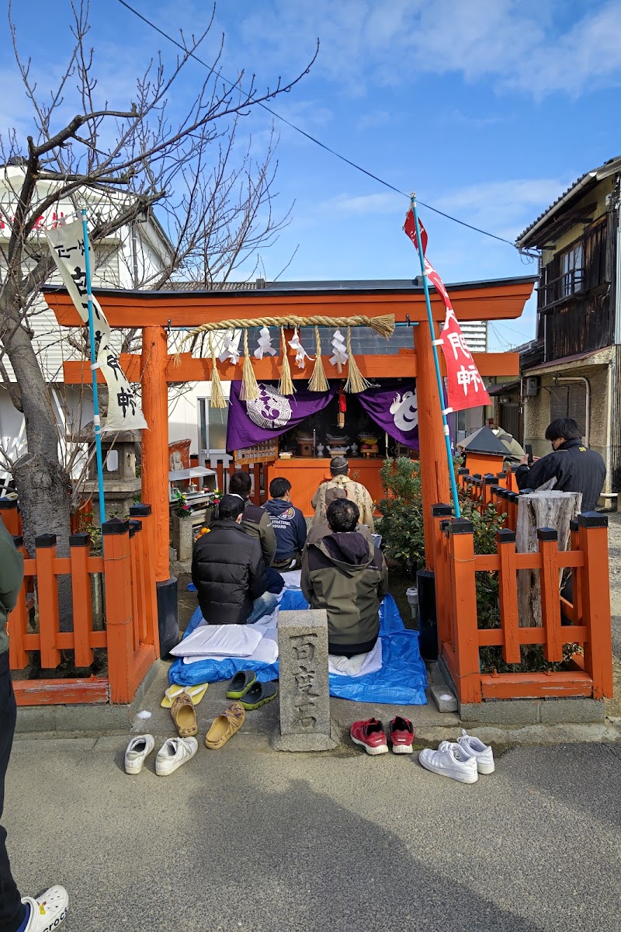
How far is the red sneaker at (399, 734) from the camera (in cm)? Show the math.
Opposite edges: (400, 716), (400, 754)
Real size across the view: about 24.0 cm
Size in pixels = 754 - 716 = 38 px
Focal length: about 570 px
Depth = focal length * real size / size in pixels = 570 * 24.0 / 38 = 360.0 cm
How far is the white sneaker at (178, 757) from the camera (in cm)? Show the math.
Opposite edges: (155, 773), (197, 740)
Real size across the view: about 32.7 cm
Size in pixels = sqrt((197 - 155)^2 + (773 - 740)^2) = 53 px
Depth = focal length * real size / size in pixels = 570 * 32.7 / 53 = 351.7 cm
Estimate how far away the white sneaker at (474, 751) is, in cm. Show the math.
Opposite edges: (462, 729), (492, 773)
Real size across the view: about 31.2 cm
Size in pixels = sqrt((492 - 462)^2 + (773 - 729)^2) = 53 px
Depth = focal length * real size / size in pixels = 570 * 31.2 / 53 = 335.5 cm
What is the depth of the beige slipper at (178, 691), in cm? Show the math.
Opposite edges: (160, 705), (207, 683)
Real size across the view: about 39.6 cm
Size in pixels = sqrt((207 - 160)^2 + (705 - 683)^2) = 52 px
Depth = focal length * real size / size in pixels = 570 * 39.6 / 52 = 434.1 cm
